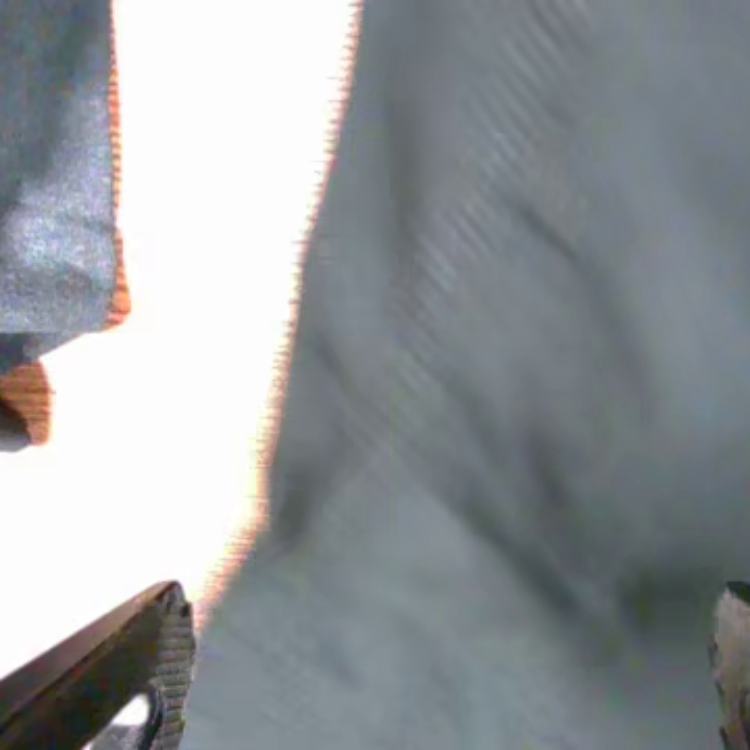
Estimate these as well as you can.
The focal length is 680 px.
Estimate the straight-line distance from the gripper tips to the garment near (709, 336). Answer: 11cm.
